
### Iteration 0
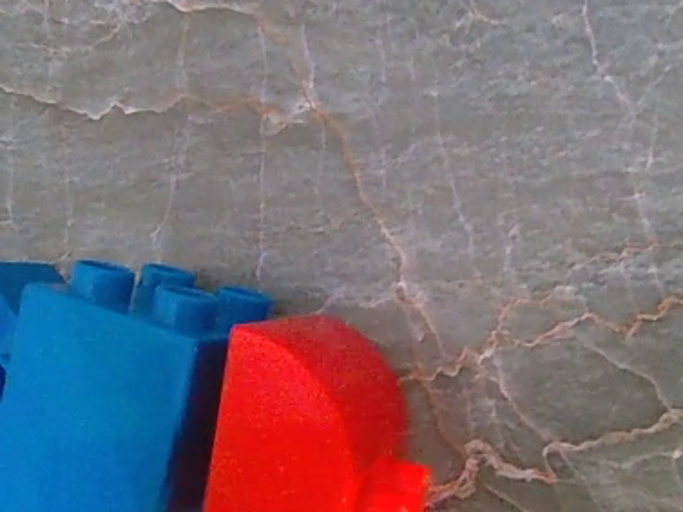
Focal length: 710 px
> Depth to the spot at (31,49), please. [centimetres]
15.2 cm
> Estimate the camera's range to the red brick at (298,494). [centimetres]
8.7 cm

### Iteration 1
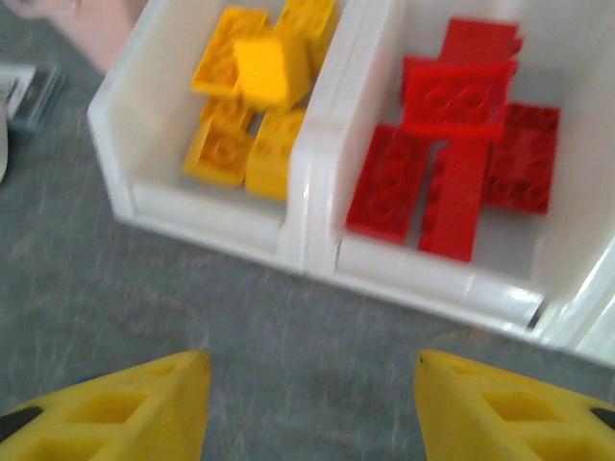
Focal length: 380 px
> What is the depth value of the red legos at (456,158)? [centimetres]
19.0 cm
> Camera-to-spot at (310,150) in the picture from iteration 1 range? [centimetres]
15.5 cm
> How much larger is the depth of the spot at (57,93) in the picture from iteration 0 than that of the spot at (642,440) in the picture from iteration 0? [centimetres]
4.8 cm
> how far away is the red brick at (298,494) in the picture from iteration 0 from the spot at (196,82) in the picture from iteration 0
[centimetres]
8.1 cm
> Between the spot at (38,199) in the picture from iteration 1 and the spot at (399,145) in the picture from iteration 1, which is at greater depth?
The spot at (38,199) in the picture from iteration 1
